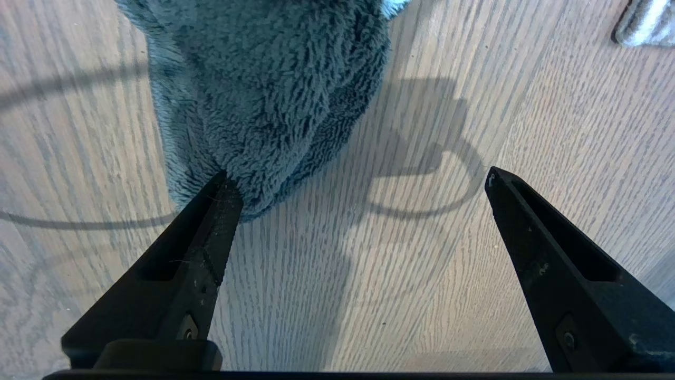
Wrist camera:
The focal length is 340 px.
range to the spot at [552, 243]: 0.091 meters.
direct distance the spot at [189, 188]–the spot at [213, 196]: 0.054 meters.
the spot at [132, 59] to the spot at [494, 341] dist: 0.356 meters.
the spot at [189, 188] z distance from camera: 0.158 meters.
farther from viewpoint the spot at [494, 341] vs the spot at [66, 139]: The spot at [494, 341].
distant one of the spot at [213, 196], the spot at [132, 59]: The spot at [132, 59].
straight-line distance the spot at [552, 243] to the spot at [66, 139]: 0.189 meters.
